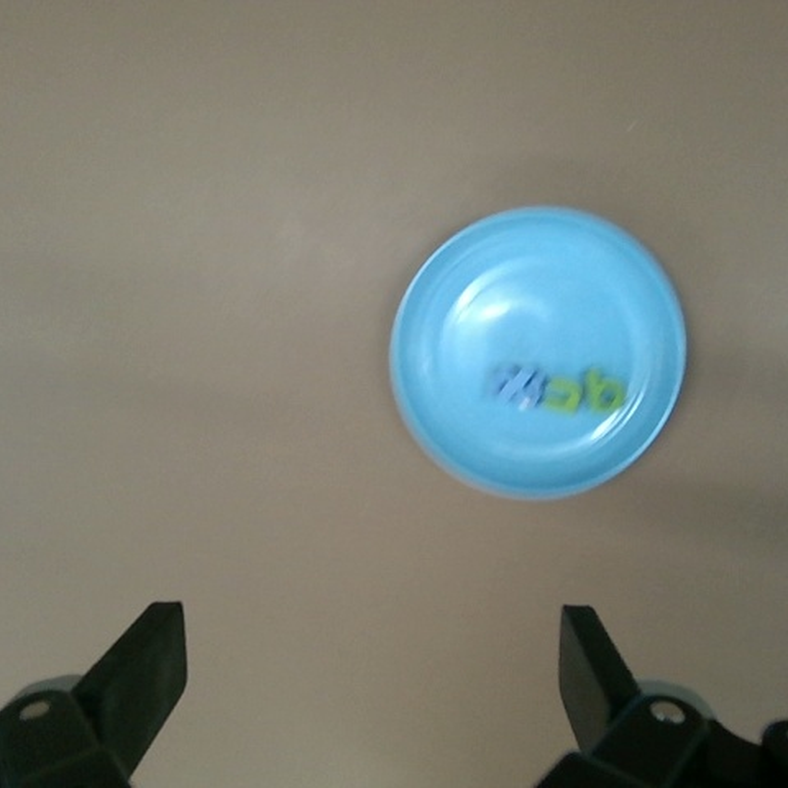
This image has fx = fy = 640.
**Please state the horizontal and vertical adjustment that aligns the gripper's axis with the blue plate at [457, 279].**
Shift 4.2 cm right and 12.3 cm up.

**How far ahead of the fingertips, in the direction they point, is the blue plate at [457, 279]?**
It's 30.6 cm.

